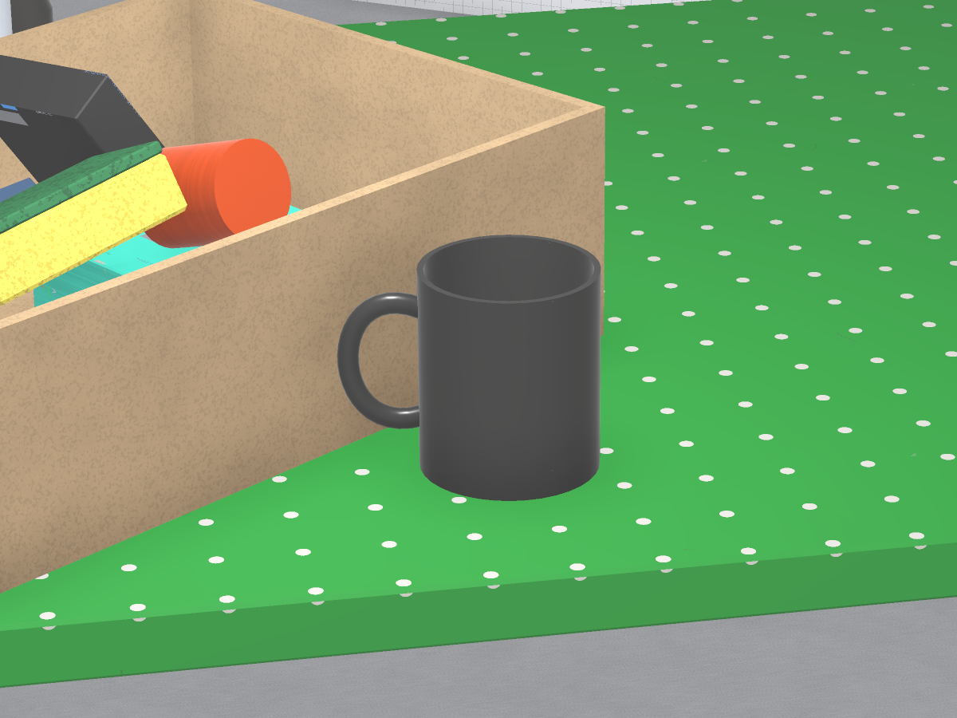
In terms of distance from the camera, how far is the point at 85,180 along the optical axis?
5.461 ft

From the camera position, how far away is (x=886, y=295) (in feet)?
6.085

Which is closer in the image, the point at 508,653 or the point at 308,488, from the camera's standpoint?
the point at 308,488

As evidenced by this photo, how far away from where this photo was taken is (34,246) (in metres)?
1.649

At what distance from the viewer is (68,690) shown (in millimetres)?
3453

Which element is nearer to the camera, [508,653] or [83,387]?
[83,387]

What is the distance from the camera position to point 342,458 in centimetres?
167.9

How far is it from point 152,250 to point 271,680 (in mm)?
1745

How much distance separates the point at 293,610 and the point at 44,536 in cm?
11.3

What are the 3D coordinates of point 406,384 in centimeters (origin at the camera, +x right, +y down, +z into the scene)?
(-3.4, 1.2, 171.2)

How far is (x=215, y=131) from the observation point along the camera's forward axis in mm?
1964

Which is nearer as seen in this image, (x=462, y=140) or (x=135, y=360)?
(x=135, y=360)

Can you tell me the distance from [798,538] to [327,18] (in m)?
3.796

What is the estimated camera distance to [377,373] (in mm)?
1695

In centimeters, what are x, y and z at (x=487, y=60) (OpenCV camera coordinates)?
(0.6, -18.1, 220.3)

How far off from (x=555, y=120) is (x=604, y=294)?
0.466 ft

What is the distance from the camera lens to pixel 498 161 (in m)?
1.717
